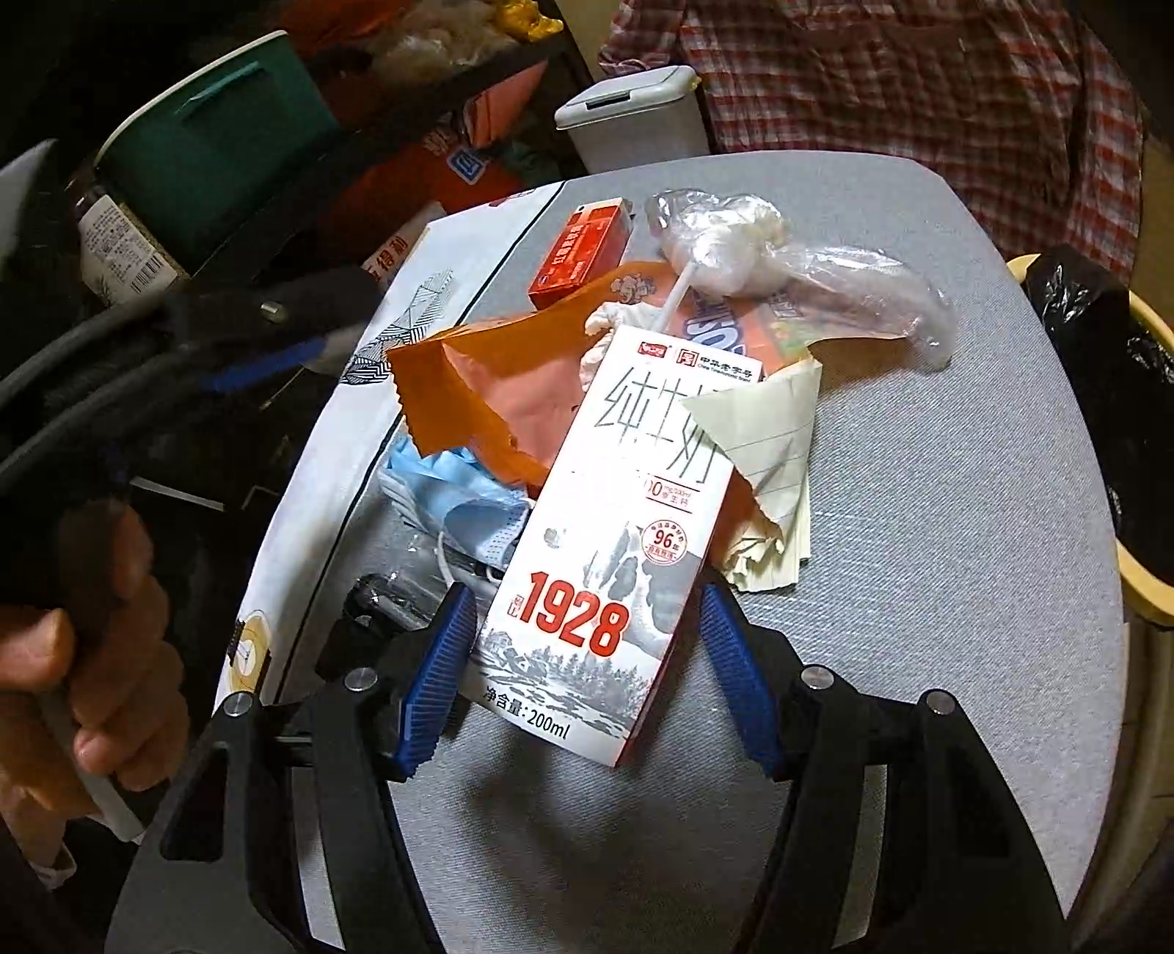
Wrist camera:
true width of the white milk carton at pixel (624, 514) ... 46 mm
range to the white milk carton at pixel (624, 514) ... 115 mm
